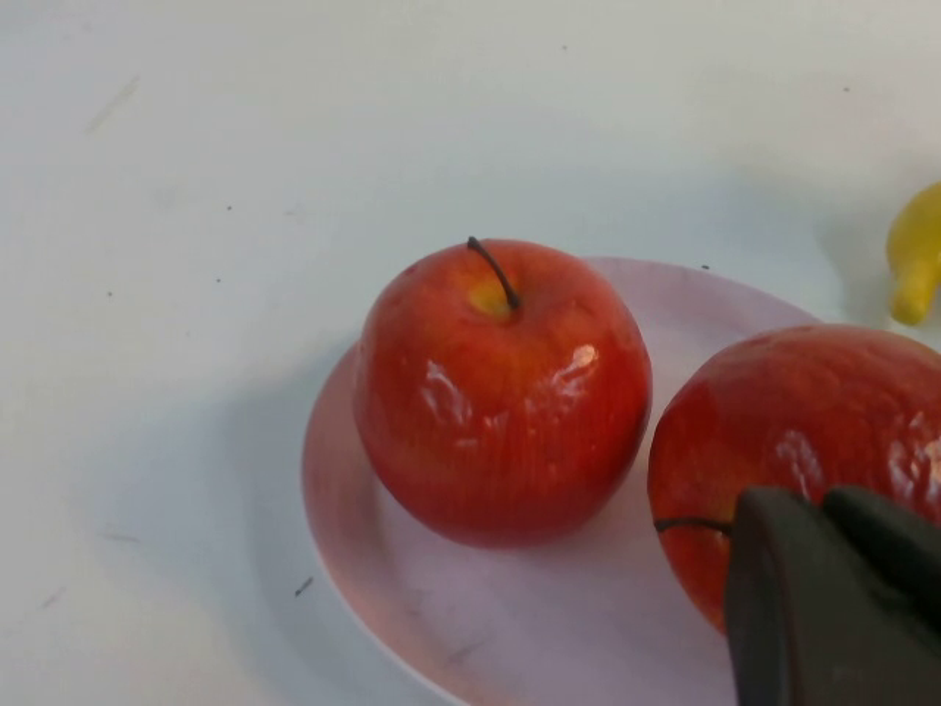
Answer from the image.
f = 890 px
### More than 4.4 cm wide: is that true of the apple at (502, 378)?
yes

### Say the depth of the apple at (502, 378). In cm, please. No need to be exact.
21 cm

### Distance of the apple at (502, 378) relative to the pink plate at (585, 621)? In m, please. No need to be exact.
0.07 m

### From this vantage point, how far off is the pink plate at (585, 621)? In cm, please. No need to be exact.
23 cm

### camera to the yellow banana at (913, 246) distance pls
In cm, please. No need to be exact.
33 cm

